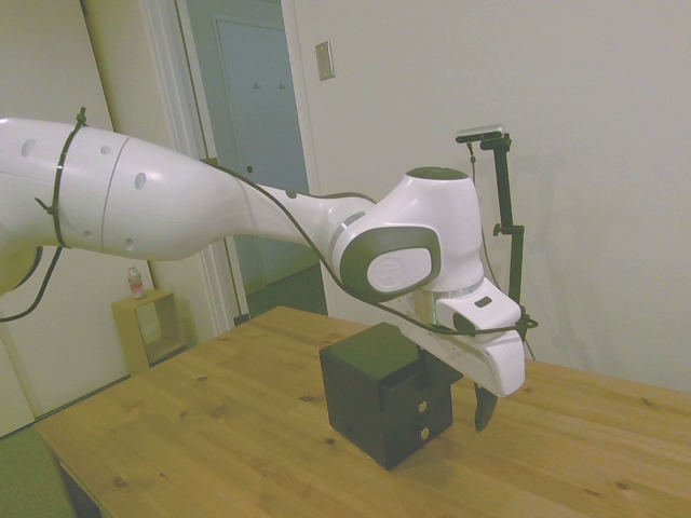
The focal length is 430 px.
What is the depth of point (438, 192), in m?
0.434
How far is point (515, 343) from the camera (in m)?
0.464
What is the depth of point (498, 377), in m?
0.465
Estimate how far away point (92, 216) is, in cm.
34.0
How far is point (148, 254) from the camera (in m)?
0.373
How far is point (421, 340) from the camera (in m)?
0.585
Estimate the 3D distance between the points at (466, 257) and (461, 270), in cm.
1.6
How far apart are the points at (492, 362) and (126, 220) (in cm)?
38.3
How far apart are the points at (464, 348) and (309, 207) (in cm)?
25.2
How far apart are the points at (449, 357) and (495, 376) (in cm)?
7.5
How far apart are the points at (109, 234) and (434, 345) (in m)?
0.399
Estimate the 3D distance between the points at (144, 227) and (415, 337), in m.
0.385
